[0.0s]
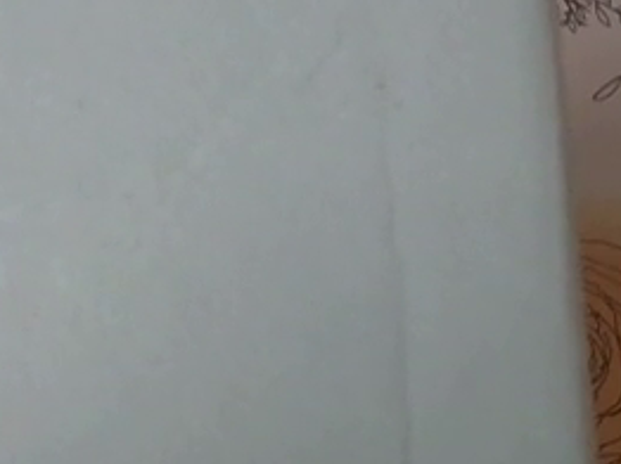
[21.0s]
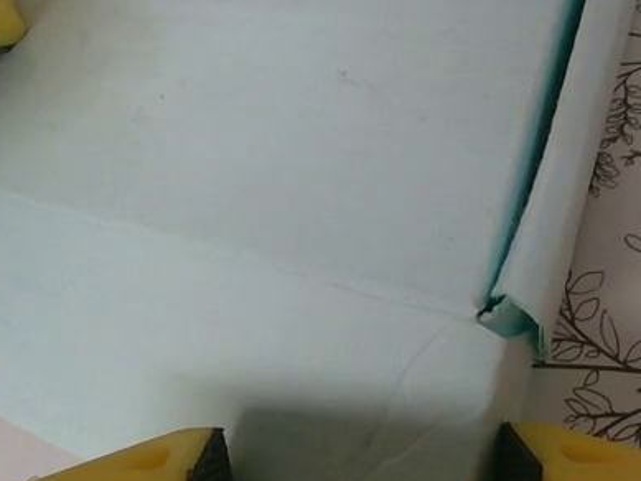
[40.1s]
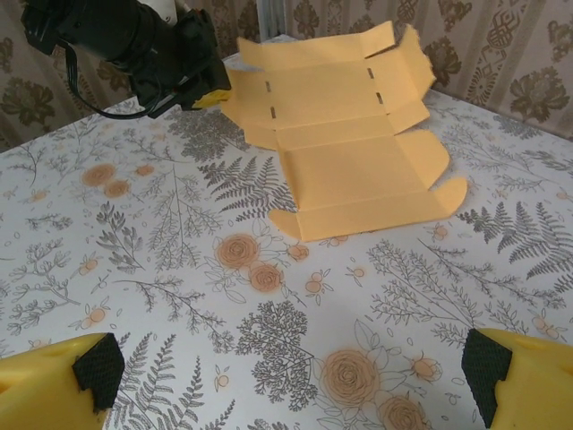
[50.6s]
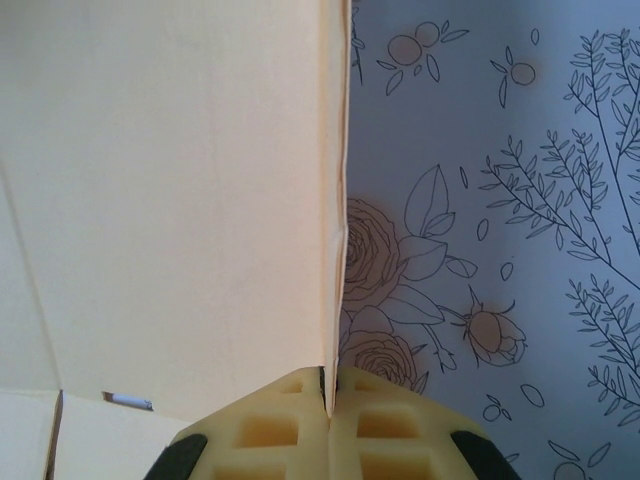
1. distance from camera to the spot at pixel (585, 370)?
Roughly 12.1 centimetres.
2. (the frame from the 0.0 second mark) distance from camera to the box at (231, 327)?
The box at (231, 327) sits about 5.1 centimetres away.
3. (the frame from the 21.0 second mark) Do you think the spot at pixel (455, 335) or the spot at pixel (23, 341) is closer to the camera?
That's the spot at pixel (455, 335).
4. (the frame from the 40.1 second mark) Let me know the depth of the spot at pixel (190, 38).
I'd say 32.4 centimetres.
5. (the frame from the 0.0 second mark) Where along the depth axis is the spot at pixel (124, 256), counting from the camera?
About 5.2 centimetres.
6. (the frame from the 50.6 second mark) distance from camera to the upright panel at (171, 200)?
Its depth is about 12.1 centimetres.
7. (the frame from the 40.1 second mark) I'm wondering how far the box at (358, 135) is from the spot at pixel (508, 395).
~38.6 centimetres
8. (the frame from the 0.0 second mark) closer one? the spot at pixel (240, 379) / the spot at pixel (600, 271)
The spot at pixel (240, 379) is nearer.
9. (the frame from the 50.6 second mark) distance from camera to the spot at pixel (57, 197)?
The spot at pixel (57, 197) sits about 12.7 centimetres away.
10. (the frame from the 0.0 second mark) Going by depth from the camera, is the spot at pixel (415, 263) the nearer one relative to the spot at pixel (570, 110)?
yep
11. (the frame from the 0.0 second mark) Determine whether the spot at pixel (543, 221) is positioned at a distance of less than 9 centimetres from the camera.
yep
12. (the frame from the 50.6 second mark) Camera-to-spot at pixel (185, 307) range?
Depth: 12.3 centimetres.
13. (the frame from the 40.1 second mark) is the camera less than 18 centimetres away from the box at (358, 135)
nope
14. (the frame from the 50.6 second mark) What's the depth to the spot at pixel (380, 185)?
Its depth is about 13.8 centimetres.
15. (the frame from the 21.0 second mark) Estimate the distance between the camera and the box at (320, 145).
About 9.9 centimetres from the camera.
